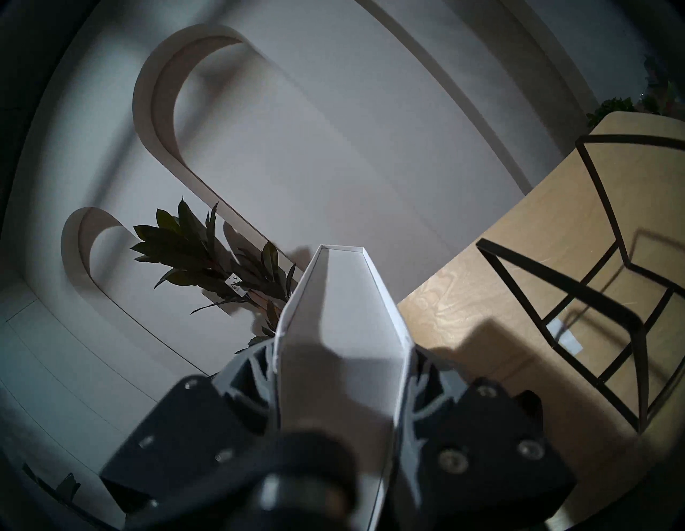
> Estimate how far from the lens the spot at (x=281, y=103) is. (Unit: cm)
About 138 centimeters.
> Estimate how far from the lens the spot at (x=268, y=137) is. (Unit: cm)
About 145 centimeters.
> Estimate how far from the lens the spot at (x=544, y=124) is. (Unit: cm)
About 137 centimeters.
> Estimate how far from the lens the spot at (x=379, y=180) is. (Unit: cm)
About 153 centimeters.
